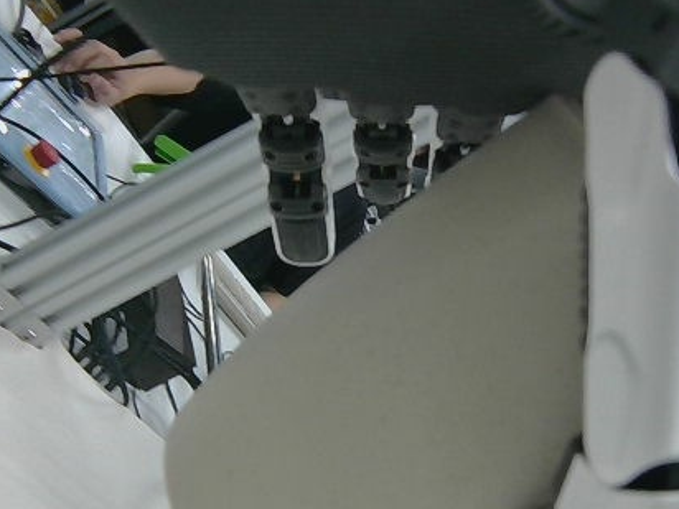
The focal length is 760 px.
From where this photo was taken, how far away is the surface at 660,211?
Approximately 7.3 cm.
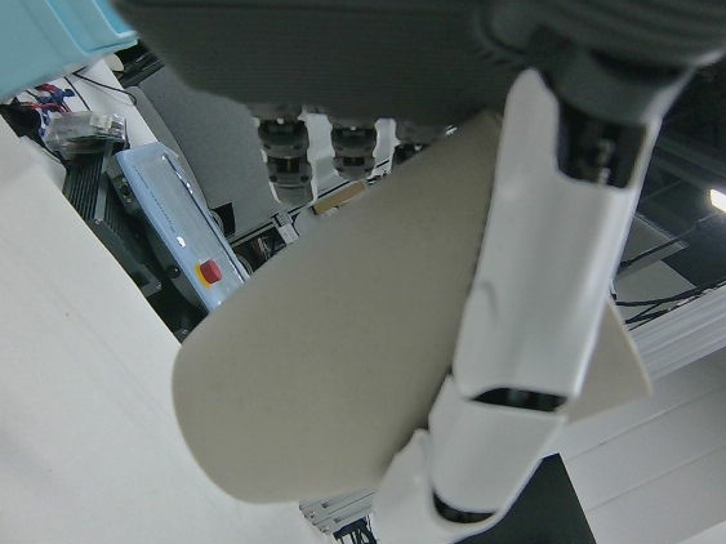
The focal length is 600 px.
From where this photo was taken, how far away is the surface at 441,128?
Approximately 13.1 cm.
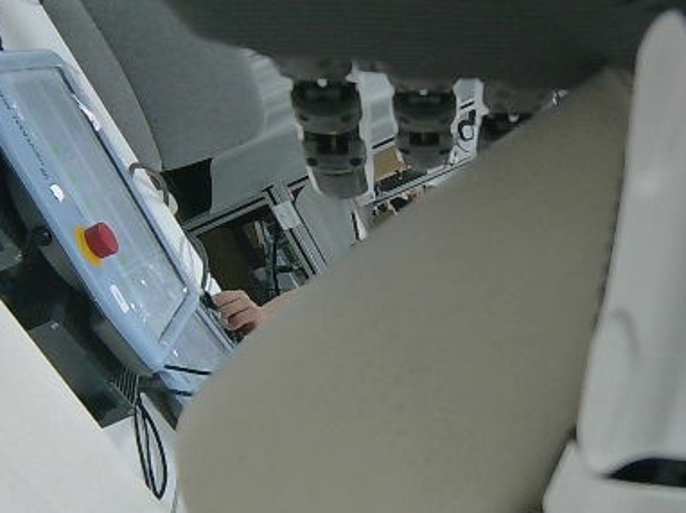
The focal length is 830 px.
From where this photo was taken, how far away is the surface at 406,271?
Approximately 11.6 cm.
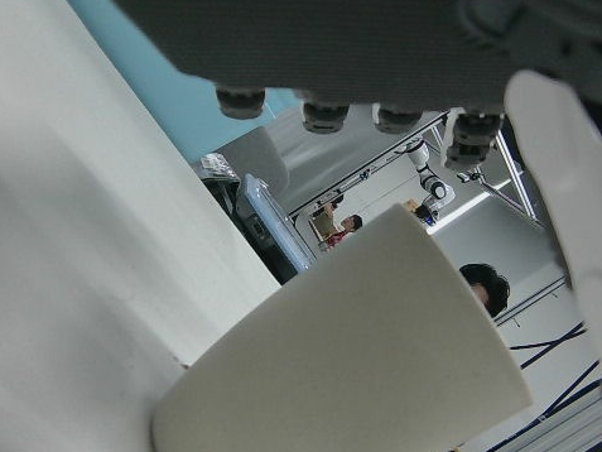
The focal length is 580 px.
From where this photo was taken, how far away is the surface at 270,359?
Approximately 17.0 cm.
